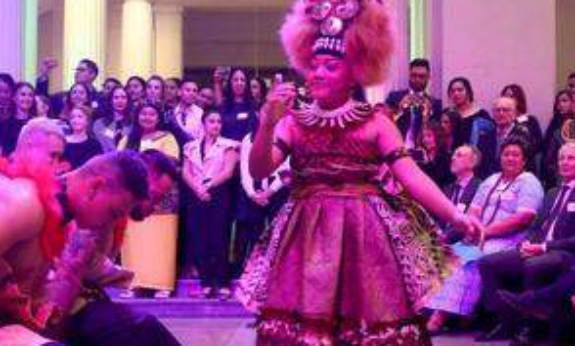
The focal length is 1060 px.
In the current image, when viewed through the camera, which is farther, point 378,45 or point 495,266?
point 495,266

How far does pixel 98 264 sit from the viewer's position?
4050mm

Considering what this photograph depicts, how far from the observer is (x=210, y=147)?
8810 millimetres

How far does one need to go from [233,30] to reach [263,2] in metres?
1.10

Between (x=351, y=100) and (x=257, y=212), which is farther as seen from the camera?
(x=257, y=212)

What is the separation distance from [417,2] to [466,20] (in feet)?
15.8

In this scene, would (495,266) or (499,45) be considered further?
(499,45)

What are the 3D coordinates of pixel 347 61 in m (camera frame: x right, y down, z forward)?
(0.21, -0.39, 3.74)

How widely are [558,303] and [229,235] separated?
10.4 feet

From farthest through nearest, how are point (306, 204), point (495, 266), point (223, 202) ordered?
point (223, 202) > point (495, 266) > point (306, 204)

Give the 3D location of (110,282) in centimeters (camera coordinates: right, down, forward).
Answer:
(-68, 42, 409)

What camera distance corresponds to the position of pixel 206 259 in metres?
8.73

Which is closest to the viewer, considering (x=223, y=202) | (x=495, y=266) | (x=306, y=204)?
(x=306, y=204)

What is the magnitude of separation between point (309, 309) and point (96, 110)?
6.44 metres

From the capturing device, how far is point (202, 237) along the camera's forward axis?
875 centimetres

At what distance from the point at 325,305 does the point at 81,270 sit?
3.30 ft

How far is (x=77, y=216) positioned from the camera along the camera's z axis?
10.7 ft

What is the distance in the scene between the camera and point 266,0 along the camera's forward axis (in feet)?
77.7

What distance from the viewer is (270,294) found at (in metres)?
3.68

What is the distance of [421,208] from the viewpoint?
3871 mm

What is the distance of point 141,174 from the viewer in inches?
132

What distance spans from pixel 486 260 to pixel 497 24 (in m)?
3.05

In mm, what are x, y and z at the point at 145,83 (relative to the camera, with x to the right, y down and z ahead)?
(-1316, -836, 9871)
